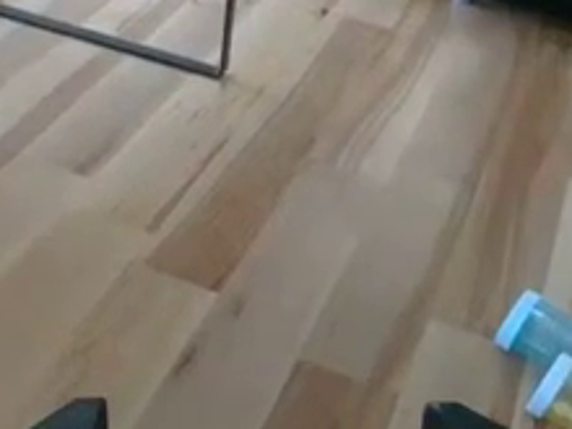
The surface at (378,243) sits 0.408 metres from the camera.
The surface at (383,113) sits 0.499 metres from the camera.
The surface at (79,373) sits 0.320 metres from the camera.
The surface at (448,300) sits 0.383 metres from the camera.
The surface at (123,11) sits 0.557 metres from the camera.
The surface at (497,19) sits 0.611 metres from the camera.
